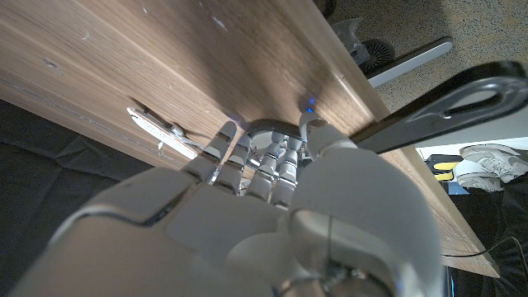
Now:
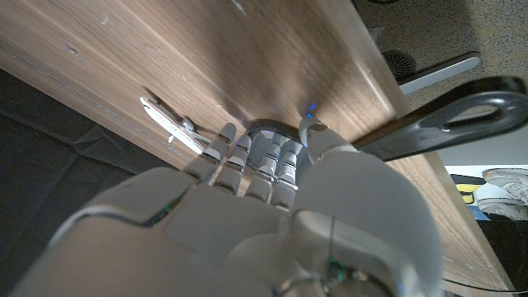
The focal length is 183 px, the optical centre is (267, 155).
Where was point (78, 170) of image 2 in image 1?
[64, 183]
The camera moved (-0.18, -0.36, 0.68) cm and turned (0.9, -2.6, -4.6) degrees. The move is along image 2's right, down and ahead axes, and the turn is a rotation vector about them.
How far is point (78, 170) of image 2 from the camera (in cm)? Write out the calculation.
Match in image 1: (64, 183)
Lens distortion: small
With the camera's turn undone = (64, 183) rotated by (-0.9, 2.6, 4.6) degrees = (80, 169)
Disparity in x = 80 − 78 = 2 px, too small to triangulate
Depth by eye ≈ 55.2 cm
